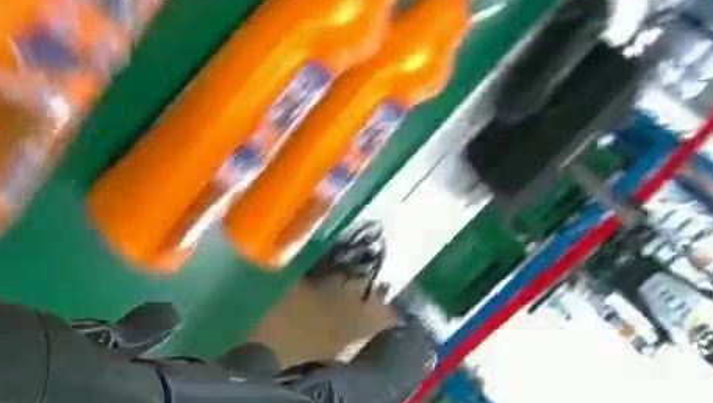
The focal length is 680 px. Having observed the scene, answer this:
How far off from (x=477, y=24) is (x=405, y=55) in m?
0.195

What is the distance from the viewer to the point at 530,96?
0.826 meters

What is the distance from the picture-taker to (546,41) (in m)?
0.822

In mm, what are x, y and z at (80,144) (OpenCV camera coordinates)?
(-178, -37, 416)

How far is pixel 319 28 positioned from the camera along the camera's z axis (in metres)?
0.409

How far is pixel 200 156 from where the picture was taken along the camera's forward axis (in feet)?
1.383

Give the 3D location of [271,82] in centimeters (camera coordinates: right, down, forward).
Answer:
(-5.3, -7.4, 41.3)

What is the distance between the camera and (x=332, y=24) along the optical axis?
1.347ft

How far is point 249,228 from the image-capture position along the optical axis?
56.2 centimetres

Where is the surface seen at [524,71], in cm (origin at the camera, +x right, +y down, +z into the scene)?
(19.5, -15.5, 83.1)

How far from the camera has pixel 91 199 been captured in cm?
43.9

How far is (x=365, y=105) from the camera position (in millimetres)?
534

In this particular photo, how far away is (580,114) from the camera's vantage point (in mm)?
940
